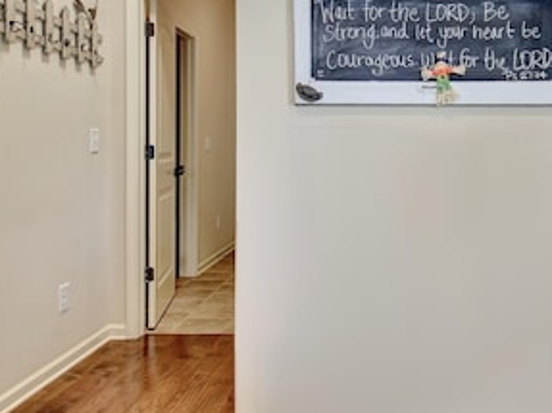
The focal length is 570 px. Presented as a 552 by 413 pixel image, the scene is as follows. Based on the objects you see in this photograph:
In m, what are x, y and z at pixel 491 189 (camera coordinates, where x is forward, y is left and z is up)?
(1.75, -0.70, 0.06)

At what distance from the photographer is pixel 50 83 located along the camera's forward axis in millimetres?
2882

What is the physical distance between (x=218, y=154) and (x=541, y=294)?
441 centimetres

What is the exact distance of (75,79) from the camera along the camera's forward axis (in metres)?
3.11

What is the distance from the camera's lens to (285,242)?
188cm

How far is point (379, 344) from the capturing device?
187 centimetres

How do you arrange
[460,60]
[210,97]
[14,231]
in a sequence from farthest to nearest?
[210,97] → [14,231] → [460,60]

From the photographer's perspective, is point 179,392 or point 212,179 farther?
point 212,179

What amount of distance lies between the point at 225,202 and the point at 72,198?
121 inches

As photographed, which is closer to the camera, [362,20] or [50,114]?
[362,20]

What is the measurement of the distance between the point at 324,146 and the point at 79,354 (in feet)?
6.80

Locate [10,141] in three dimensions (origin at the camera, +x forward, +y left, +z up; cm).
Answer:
(262, 112, 29)

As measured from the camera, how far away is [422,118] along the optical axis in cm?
177

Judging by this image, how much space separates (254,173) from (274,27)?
48 cm

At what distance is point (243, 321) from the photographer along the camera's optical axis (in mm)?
1922

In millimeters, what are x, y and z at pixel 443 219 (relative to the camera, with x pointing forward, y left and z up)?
(1792, -547, -43)

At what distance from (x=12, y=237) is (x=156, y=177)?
1.11 metres

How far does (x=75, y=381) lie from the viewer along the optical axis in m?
2.98

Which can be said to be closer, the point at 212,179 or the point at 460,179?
the point at 460,179

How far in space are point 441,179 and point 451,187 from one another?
0.13 ft

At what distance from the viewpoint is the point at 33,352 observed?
2.85 m

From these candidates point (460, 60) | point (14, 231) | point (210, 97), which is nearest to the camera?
point (460, 60)

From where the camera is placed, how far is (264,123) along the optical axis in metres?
1.85
